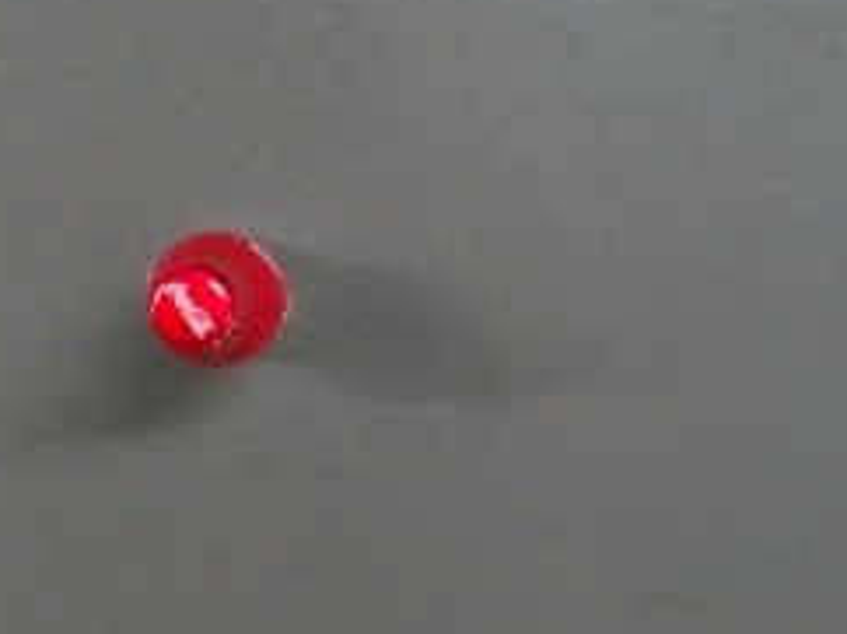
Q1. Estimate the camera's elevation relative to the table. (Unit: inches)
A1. Around 24.7 inches.

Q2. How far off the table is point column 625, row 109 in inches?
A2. Around 0.0 inches.

